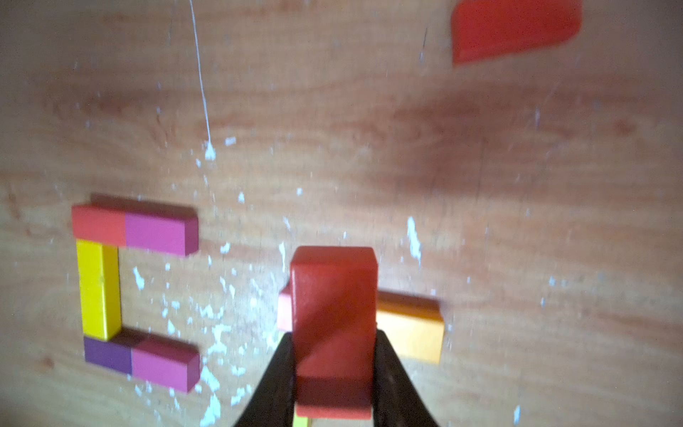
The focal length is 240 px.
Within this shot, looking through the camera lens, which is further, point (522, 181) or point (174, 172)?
point (174, 172)

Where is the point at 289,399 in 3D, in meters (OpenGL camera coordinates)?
(-0.015, -0.060, -0.081)

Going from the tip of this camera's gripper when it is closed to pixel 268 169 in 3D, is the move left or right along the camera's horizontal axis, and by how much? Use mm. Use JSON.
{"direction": "left", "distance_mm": 54}

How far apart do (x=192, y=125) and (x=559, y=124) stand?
270 mm

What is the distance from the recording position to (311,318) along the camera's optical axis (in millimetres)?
83

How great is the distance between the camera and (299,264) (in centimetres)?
8.1

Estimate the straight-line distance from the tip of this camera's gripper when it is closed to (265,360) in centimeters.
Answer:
15.6

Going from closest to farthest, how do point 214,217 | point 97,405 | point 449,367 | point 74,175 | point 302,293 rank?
point 302,293
point 449,367
point 214,217
point 74,175
point 97,405

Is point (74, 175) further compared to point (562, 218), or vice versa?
point (74, 175)

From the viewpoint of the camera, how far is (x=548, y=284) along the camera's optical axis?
164mm

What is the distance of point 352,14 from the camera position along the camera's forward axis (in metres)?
0.169

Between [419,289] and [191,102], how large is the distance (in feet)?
0.763

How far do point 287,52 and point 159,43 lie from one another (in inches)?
4.57

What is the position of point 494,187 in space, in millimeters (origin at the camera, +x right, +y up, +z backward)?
(109, 14, -164)

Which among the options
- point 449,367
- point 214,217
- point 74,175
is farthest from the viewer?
point 74,175

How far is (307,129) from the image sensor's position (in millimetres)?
185

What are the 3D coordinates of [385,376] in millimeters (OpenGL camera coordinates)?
(15, -47, -72)

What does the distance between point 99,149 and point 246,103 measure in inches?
6.22

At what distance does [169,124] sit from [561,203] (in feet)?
0.999

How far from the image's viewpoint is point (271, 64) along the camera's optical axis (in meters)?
0.184

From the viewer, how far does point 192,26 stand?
19.4 cm

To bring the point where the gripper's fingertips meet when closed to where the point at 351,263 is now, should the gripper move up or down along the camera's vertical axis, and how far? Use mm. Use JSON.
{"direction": "up", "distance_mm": 34}

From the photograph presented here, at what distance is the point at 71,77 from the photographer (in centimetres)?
22.3

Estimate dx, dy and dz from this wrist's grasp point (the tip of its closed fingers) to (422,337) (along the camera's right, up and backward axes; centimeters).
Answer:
(6.1, -3.3, -7.3)

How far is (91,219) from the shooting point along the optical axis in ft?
0.716

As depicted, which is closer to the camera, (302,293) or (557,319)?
(302,293)

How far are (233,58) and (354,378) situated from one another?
0.216 meters
